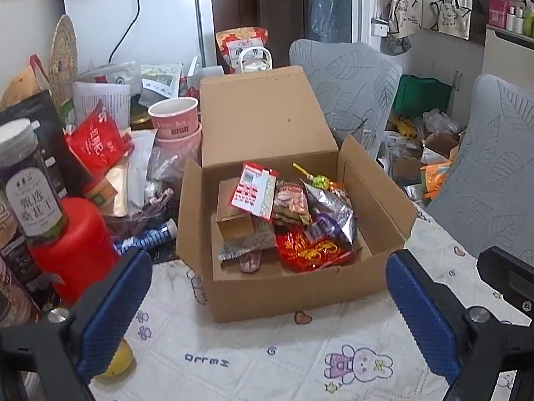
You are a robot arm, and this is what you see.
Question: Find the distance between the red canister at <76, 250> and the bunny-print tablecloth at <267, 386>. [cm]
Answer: 25

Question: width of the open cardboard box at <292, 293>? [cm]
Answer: 27

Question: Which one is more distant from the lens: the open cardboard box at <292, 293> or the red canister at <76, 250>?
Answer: open cardboard box

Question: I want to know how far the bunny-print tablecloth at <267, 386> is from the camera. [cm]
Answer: 27

